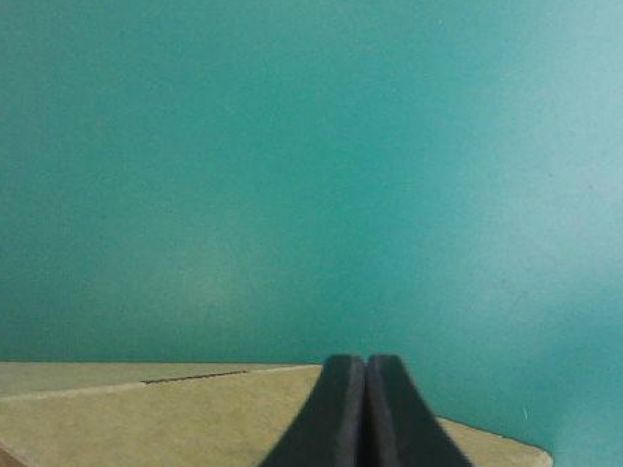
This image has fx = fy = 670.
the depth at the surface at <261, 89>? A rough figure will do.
0.33 metres
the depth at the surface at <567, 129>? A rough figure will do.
0.27 metres
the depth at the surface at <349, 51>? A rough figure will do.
0.31 metres
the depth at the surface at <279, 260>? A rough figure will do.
0.32 metres
